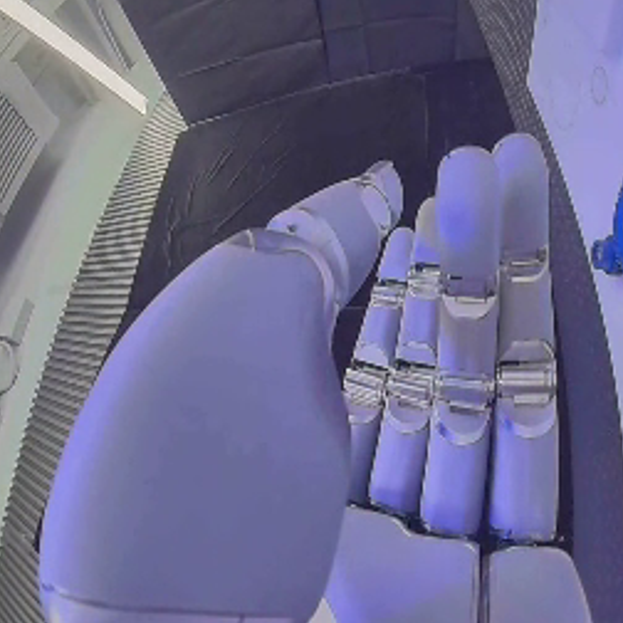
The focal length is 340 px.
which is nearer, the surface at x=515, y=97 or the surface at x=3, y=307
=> The surface at x=515, y=97
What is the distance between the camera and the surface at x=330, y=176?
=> Roughly 97.0 cm
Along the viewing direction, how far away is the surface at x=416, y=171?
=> Roughly 86.5 cm
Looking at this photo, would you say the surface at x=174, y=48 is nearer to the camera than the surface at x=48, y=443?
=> Nope
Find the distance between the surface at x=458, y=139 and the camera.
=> Roughly 85.0 cm
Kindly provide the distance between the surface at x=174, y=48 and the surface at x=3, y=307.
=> Roughly 136.7 cm
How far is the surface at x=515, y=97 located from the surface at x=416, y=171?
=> Roughly 53.8 cm
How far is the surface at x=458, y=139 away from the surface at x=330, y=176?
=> Roughly 38.5 cm
